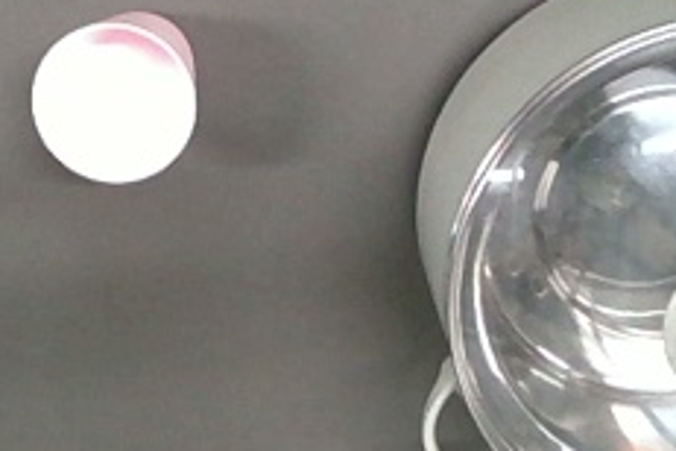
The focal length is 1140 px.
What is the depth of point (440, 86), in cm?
60.6
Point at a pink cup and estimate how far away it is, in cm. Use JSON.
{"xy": [109, 95], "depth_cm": 52.7}
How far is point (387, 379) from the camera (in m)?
0.651
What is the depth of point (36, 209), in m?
0.633
